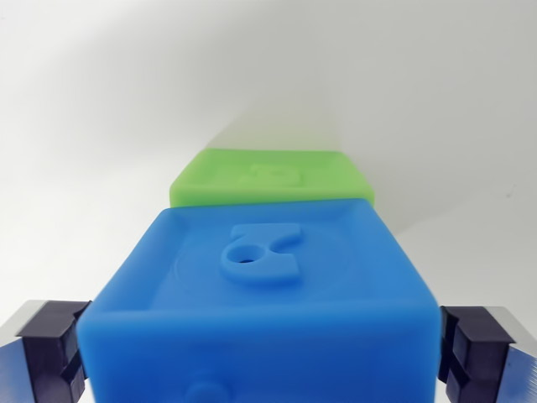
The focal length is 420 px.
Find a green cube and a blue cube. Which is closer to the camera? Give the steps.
Green cube: at (221, 176), depth ≈ 12.5 cm
Blue cube: at (294, 337), depth ≈ 6.5 cm
Compare the depths: 6.5 < 12.5
Answer: blue cube
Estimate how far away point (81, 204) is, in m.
0.169
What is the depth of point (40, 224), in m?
0.171
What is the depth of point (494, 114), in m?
0.157
